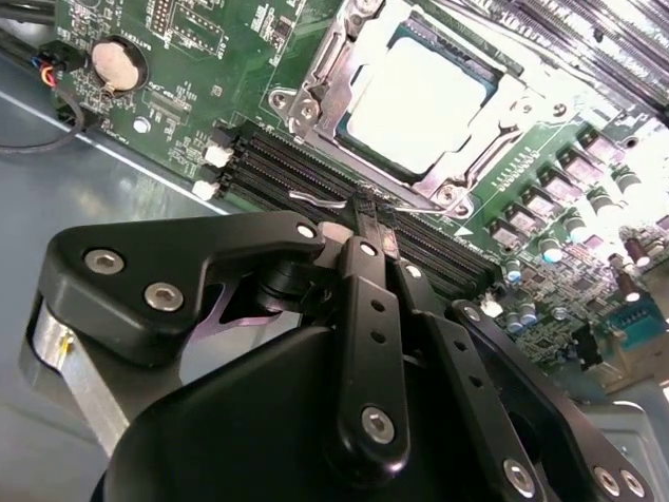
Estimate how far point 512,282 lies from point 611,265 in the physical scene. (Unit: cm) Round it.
4cm

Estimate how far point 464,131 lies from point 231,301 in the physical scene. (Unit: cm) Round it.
11cm

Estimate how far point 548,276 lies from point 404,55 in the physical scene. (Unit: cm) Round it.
13cm

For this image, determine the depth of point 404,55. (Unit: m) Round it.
0.15m

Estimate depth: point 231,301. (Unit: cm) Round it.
11cm

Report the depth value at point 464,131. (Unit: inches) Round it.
6in

